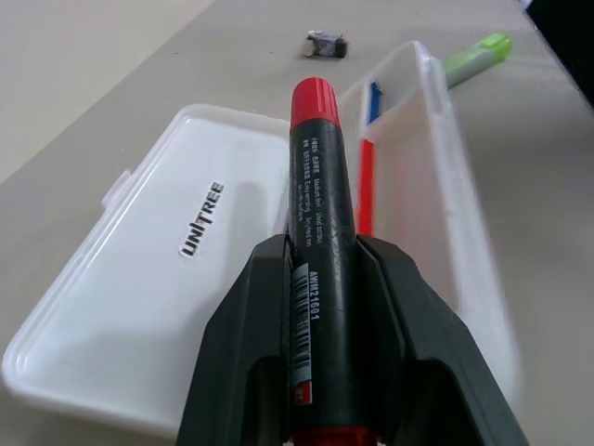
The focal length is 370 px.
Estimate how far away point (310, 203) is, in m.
0.099
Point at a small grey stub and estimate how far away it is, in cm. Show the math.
Position in the image: (327, 44)
Edge pixels: (305, 43), (347, 46)
Apparent size = sqrt((347 - 305)^2 + (46 - 43)^2) = 42 px
Actual size ≈ 4.1 cm
Distance = focal length * actual size / apparent size = 370 * 4.1 / 42 = 36.1 cm
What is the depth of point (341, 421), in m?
0.063
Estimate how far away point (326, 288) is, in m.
0.077
